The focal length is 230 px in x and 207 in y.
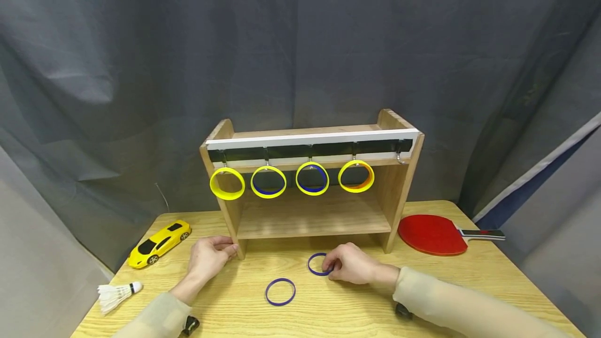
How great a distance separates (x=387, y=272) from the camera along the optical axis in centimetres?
44.6

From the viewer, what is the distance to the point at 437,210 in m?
0.71

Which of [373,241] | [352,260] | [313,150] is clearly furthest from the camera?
[373,241]

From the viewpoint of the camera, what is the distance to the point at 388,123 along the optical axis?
1.694 feet

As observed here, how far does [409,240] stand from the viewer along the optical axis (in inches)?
24.57

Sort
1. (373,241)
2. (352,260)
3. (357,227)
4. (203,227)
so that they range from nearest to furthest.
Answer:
(352,260), (357,227), (373,241), (203,227)

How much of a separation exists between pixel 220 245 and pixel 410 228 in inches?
20.76

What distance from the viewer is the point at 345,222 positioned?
567 millimetres

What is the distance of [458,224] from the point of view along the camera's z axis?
64.6 centimetres

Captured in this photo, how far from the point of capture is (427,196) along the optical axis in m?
0.71

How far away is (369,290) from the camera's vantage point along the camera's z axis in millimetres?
517

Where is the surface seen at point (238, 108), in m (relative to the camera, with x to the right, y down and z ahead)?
(-0.131, -0.161, 0.555)

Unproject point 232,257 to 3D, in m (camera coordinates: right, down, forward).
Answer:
(-0.156, 0.257, 0.597)

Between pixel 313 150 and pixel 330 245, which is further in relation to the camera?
pixel 330 245

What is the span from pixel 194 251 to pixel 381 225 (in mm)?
433

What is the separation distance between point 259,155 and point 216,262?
0.916 ft

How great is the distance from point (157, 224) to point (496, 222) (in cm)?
103.5

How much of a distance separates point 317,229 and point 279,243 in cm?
15.0

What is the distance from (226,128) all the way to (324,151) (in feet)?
0.83

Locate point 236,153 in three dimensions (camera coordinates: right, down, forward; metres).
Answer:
(-0.101, -0.029, 0.414)

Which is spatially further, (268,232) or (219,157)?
(268,232)

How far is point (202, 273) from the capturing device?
0.46 metres

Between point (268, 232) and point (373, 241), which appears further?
point (373, 241)
